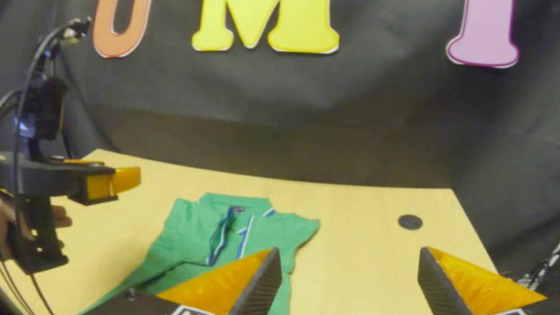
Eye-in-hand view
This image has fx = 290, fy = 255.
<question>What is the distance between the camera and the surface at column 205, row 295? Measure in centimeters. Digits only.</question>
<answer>10.4</answer>
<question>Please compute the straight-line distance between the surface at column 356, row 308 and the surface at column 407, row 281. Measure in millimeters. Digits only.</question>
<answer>102</answer>
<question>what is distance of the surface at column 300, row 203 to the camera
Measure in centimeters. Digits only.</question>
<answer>61.7</answer>
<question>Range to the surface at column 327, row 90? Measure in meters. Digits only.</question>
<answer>0.535</answer>
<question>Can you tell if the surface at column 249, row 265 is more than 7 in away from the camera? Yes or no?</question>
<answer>no</answer>
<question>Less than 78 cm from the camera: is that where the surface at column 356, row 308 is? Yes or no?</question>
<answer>yes</answer>
